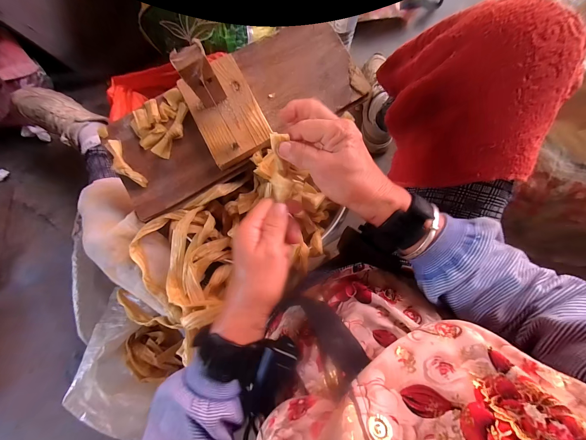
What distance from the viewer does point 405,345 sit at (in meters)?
0.198

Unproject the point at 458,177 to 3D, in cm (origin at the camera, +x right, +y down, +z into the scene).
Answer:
(18.9, -4.9, 29.2)

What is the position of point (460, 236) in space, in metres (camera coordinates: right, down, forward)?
(0.157, 0.016, 0.239)

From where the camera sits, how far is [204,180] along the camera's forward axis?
376 millimetres

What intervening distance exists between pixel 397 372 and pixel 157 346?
1.951 feet

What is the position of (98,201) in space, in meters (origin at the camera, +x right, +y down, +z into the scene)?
(-0.334, -0.032, 0.440)

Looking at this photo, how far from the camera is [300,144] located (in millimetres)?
256

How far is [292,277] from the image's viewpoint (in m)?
0.399

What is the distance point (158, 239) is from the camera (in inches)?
16.24

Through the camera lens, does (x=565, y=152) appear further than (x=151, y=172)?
Yes

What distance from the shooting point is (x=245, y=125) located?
1.185ft

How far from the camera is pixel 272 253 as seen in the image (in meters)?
0.239

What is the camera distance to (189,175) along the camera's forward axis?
0.381 metres

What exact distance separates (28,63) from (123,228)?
2.094 ft

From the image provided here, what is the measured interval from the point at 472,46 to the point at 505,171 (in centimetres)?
13.0

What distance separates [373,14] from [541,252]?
80.5 cm

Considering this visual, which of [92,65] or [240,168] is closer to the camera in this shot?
[240,168]

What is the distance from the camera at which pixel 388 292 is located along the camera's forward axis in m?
0.286

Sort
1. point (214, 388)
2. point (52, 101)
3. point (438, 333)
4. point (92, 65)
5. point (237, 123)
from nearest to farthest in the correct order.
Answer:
point (438, 333), point (214, 388), point (237, 123), point (52, 101), point (92, 65)

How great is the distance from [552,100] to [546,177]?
0.340 m

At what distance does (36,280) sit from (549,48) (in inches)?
45.38

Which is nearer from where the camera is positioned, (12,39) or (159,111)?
(159,111)

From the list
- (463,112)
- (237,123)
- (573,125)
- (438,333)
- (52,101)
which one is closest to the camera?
(438,333)
